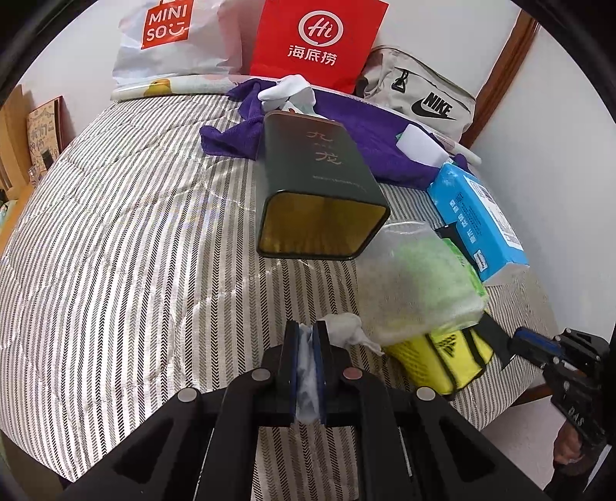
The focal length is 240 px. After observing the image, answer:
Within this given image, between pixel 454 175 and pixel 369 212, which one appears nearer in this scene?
pixel 369 212

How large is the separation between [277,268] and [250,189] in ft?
0.283

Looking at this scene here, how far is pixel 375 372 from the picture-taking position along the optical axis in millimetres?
145

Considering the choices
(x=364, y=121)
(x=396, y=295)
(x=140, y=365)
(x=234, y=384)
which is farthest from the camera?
(x=364, y=121)

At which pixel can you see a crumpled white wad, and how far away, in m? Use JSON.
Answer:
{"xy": [343, 327], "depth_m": 0.143}

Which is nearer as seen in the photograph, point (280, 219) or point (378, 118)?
point (280, 219)

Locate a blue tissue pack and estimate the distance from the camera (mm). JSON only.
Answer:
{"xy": [477, 215], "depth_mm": 212}

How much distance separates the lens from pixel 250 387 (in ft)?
0.237

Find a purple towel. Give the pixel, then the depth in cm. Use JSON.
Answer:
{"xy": [358, 115], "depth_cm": 36.0}

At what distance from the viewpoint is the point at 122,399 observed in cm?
9.2

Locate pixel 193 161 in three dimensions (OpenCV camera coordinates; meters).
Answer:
(-0.113, -0.109, 0.207)

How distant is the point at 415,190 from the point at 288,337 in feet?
0.930

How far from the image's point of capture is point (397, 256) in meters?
0.175

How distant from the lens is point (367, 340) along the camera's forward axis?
0.149 metres

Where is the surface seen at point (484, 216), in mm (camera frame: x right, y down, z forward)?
(201, -57, 204)

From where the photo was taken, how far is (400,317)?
0.502ft

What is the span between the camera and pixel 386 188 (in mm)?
268

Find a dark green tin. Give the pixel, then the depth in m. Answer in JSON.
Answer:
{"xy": [319, 181], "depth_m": 0.130}

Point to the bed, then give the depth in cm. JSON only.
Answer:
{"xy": [134, 231], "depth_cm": 14.9}

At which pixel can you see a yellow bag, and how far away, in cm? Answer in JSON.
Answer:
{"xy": [443, 358], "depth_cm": 13.6}

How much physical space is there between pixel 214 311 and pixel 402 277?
0.133 meters

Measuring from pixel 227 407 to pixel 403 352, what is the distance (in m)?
0.127

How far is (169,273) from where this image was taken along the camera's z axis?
5.61 inches
